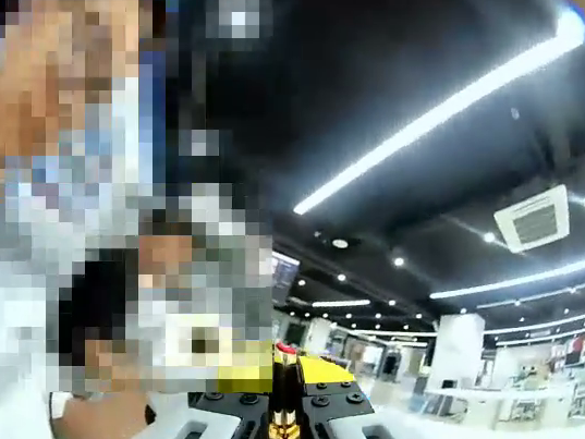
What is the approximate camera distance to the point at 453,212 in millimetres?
2256

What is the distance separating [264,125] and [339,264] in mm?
2787

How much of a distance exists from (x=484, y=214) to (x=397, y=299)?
10.049ft

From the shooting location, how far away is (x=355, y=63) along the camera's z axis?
150.2 cm

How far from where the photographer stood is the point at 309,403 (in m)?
0.06

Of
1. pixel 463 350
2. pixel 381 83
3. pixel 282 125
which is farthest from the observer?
pixel 463 350

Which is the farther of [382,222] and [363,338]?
[363,338]

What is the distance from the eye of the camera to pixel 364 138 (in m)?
2.05

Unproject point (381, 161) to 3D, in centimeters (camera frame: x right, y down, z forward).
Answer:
(90.2, -60.5, 217.3)

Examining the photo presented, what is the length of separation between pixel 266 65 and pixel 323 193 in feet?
4.76

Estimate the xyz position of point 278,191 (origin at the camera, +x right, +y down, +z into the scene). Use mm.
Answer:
(-188, -379, 3053)

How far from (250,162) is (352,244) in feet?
6.43

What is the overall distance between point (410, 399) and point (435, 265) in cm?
306.7

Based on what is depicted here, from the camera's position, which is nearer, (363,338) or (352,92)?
(352,92)

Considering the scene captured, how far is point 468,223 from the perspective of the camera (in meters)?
2.25

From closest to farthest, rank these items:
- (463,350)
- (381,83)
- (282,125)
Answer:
(381,83) → (282,125) → (463,350)

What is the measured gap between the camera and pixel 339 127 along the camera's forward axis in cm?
206.0

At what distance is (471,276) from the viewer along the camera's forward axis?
2945 millimetres

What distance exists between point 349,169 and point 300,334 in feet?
12.78

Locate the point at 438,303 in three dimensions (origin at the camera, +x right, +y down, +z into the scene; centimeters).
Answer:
(328.8, 176.6, 413.4)

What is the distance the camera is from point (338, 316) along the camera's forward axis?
4.75 meters

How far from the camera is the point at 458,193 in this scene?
80.04 inches

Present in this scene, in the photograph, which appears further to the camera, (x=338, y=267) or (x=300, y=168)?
(x=338, y=267)
